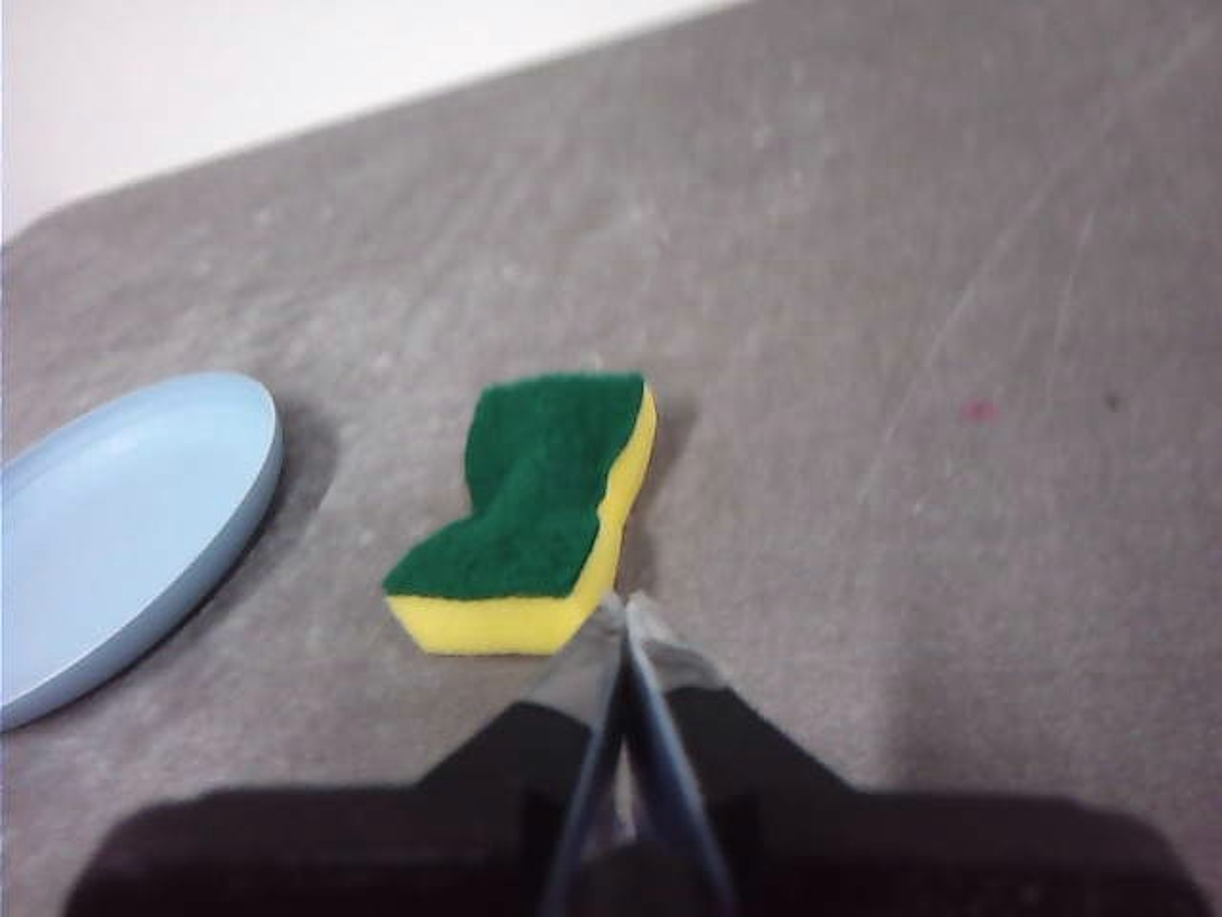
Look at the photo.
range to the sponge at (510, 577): 25 centimetres.
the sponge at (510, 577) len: 11 centimetres.
